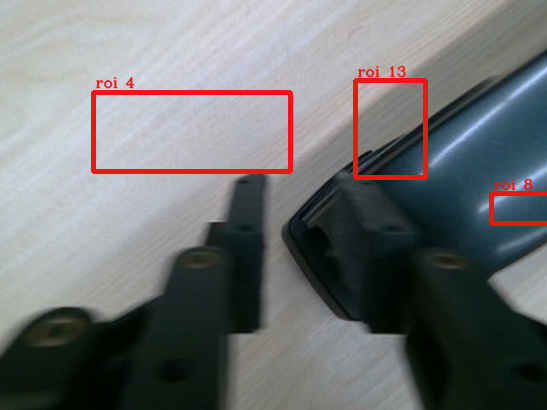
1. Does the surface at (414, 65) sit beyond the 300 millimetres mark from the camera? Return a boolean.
False
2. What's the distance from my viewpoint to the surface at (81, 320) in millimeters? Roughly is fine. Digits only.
66
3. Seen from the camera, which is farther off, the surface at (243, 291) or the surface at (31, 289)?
surface at (31, 289)
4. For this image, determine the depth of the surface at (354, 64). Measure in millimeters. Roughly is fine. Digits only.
162
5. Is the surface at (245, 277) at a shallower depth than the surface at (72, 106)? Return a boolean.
True
